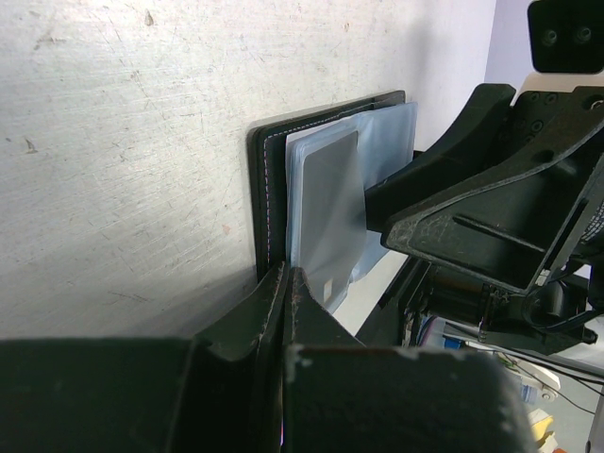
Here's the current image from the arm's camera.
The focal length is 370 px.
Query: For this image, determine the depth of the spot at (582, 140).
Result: 15.8 centimetres.
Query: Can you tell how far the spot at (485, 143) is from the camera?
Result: 21.0 centimetres.
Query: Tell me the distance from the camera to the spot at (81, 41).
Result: 7.3 centimetres.
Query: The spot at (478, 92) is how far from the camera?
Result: 22.1 centimetres.
